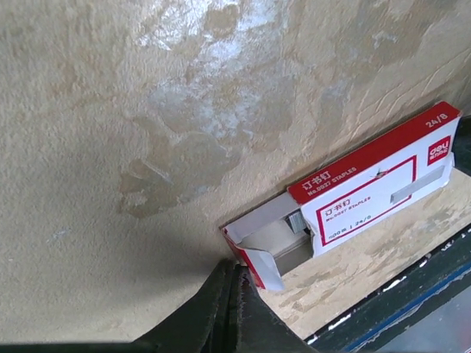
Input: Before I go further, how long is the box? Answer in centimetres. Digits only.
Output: 9.1
